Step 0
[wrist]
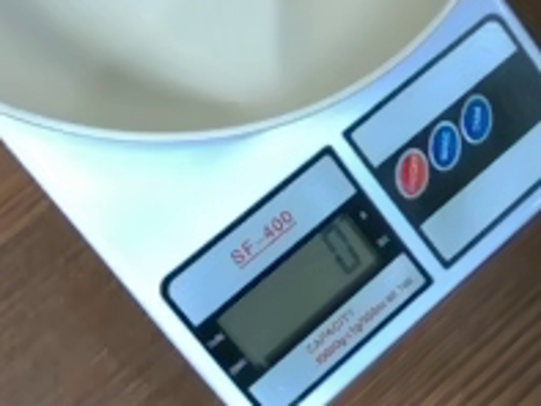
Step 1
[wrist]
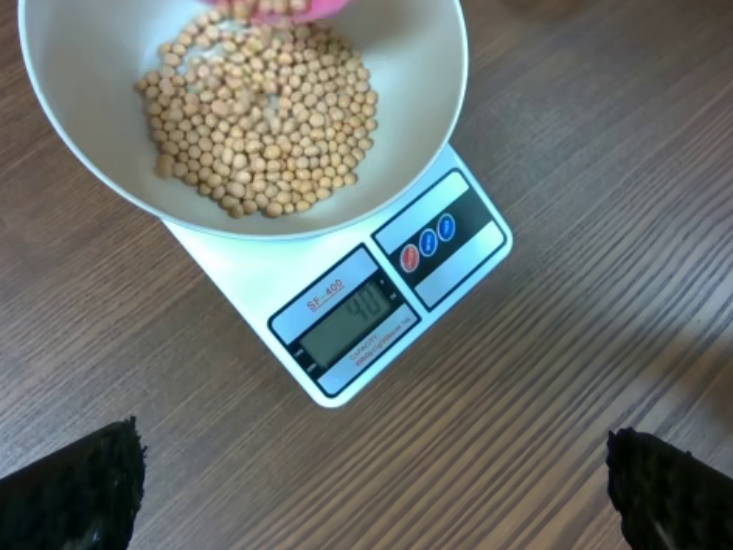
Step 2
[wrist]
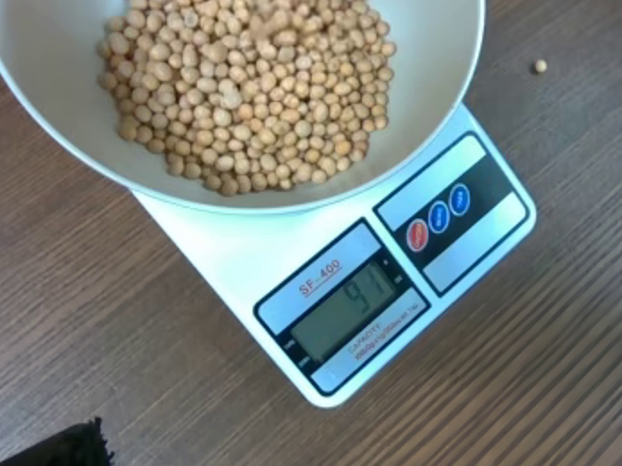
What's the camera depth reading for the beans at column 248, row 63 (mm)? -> approx. 255 millimeters
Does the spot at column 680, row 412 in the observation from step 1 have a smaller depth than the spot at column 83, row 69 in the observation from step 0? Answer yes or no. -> no
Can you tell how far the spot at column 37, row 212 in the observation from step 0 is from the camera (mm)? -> approx. 284 millimeters
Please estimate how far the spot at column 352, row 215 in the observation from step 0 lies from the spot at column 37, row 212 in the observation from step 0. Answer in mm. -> approx. 97 millimeters
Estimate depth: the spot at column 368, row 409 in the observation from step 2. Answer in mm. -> approx. 283 millimeters
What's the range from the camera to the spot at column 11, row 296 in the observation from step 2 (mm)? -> approx. 278 millimeters
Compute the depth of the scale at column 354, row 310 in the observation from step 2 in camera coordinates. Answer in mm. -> approx. 272 millimeters
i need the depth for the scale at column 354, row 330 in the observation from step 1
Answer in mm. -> approx. 274 millimeters
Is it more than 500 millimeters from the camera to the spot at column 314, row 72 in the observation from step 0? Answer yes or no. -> no
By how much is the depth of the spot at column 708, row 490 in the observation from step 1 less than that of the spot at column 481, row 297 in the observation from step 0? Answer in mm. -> 228 millimeters
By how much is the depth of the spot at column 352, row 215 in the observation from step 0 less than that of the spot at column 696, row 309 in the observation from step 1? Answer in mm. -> 59 millimeters
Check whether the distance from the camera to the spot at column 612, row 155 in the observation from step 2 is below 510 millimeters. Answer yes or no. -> yes
